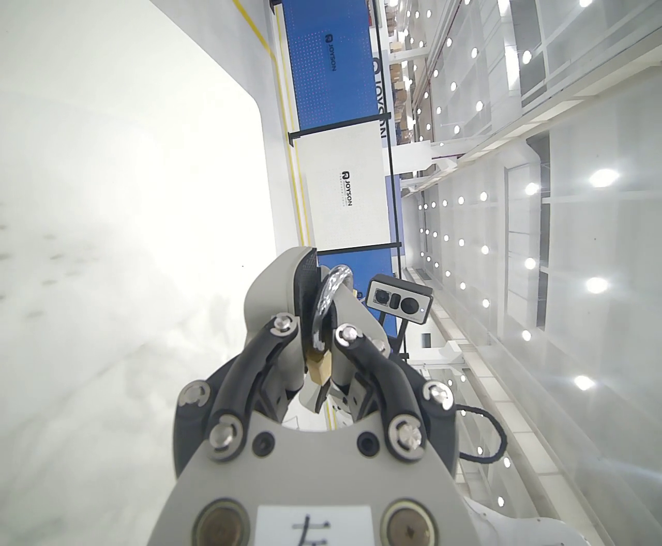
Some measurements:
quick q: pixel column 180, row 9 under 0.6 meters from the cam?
no
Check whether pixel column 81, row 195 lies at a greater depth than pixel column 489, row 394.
no
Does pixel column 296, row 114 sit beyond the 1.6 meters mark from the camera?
yes
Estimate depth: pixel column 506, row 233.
approximately 5.52 meters
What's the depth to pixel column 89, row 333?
approximately 0.18 meters
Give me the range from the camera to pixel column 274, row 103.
approximately 2.37 meters
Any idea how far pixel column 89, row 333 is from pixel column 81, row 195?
approximately 0.10 meters
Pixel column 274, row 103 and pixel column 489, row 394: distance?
approximately 7.45 meters
